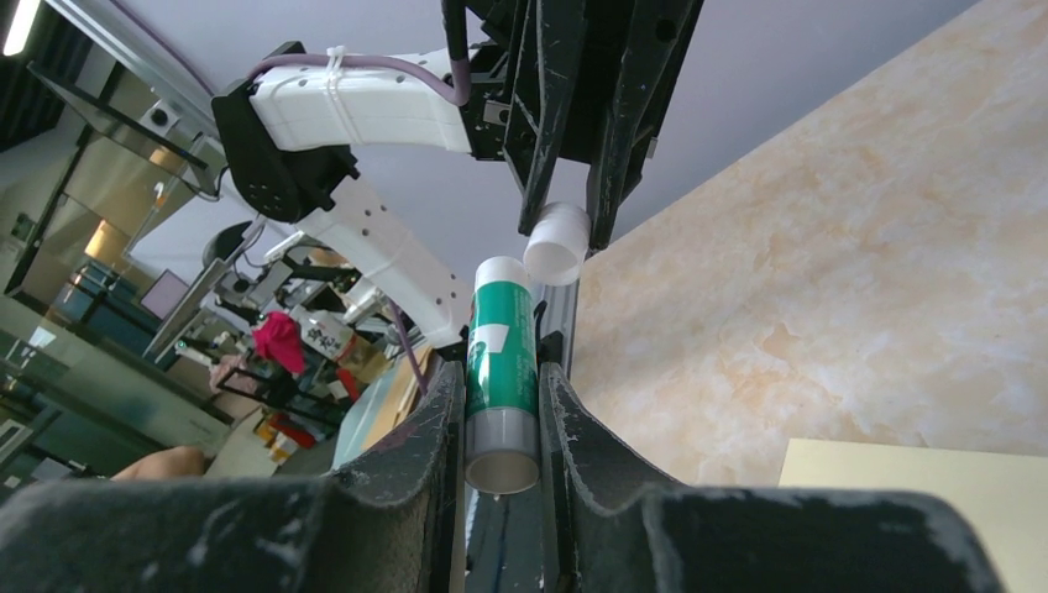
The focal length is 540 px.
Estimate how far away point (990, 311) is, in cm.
34.2
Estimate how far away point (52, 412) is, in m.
4.328
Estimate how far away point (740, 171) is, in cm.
66.7
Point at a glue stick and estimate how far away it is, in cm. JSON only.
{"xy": [499, 361], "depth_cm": 13.8}
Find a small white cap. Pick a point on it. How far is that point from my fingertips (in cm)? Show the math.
Where the fingertips would meet: pixel (510, 374), depth ≈ 14.9 cm
Small white cap: pixel (557, 241), depth ≈ 16.7 cm
Forward = object depth − fingertip depth = 16.7 − 14.9 = 1.8 cm
Right of the fingertips ≈ 1.4 cm
Down from the fingertips ≈ -3.9 cm
Total distance = √(forward² + right² + down²) = √(1.8² + 1.4² + (-3.9)²) = 4.5 cm
